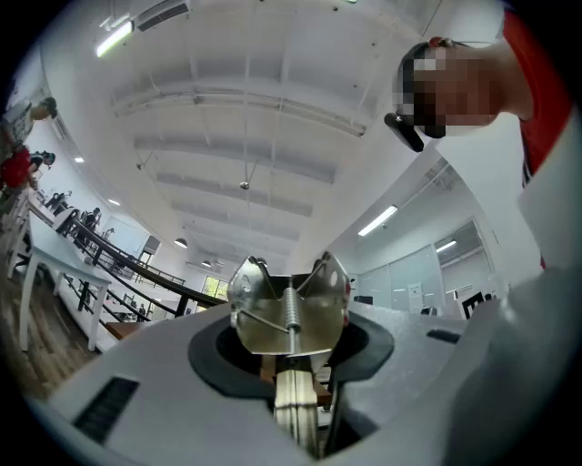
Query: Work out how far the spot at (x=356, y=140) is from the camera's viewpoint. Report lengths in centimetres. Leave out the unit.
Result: 208
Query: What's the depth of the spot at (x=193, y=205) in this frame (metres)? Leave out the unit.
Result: 4.62
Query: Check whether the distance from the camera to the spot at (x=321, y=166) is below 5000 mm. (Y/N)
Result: Y
